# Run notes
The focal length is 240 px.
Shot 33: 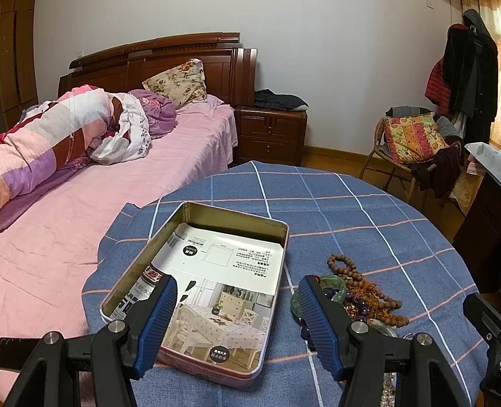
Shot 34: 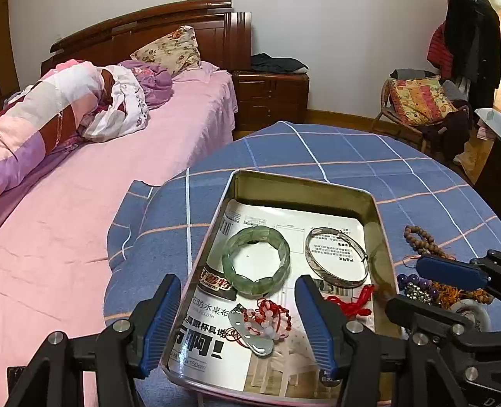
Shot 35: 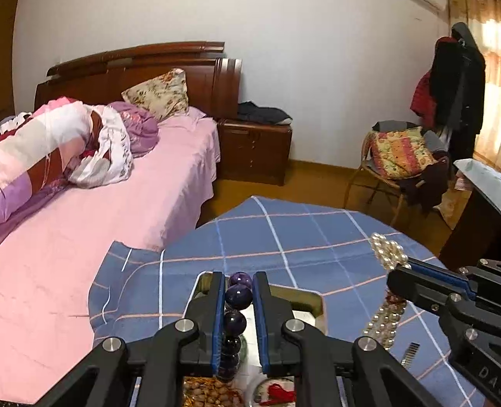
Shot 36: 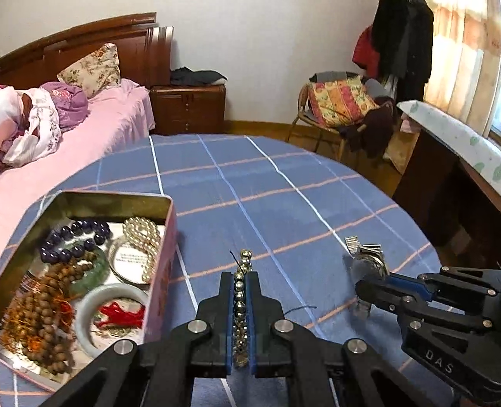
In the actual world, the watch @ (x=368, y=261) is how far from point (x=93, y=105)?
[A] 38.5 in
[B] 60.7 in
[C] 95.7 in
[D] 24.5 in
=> [B] 60.7 in
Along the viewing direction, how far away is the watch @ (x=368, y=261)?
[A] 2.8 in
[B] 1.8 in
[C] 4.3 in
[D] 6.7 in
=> [D] 6.7 in
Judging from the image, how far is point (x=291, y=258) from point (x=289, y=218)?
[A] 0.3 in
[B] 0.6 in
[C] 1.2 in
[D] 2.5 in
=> [D] 2.5 in
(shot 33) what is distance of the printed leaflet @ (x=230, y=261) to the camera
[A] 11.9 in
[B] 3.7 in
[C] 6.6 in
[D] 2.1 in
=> [A] 11.9 in
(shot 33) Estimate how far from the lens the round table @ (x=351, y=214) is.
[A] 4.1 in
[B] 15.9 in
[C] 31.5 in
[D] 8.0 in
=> [B] 15.9 in
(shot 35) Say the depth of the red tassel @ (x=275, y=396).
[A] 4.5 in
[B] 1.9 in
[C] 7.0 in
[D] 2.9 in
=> [C] 7.0 in
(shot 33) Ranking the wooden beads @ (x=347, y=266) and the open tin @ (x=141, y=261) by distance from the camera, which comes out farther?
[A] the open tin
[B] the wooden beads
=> [B] the wooden beads
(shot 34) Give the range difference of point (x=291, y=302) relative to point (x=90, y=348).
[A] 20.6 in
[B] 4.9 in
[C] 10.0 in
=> [B] 4.9 in
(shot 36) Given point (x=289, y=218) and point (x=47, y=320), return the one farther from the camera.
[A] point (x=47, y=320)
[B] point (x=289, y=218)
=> [B] point (x=289, y=218)
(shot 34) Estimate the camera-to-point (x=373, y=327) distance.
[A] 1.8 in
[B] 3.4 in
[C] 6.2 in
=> [C] 6.2 in
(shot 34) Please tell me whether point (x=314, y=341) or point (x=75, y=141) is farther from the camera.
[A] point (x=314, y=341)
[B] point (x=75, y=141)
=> [B] point (x=75, y=141)
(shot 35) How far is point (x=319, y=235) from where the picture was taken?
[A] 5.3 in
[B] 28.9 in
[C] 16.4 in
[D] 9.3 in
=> [C] 16.4 in
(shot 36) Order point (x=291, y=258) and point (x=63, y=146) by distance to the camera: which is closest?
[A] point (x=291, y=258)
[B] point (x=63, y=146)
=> [A] point (x=291, y=258)
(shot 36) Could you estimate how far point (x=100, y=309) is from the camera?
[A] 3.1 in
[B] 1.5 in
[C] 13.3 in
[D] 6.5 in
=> [D] 6.5 in
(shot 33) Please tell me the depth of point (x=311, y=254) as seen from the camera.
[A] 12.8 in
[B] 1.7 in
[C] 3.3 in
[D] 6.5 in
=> [A] 12.8 in
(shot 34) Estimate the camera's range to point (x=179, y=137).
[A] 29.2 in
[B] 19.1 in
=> [A] 29.2 in
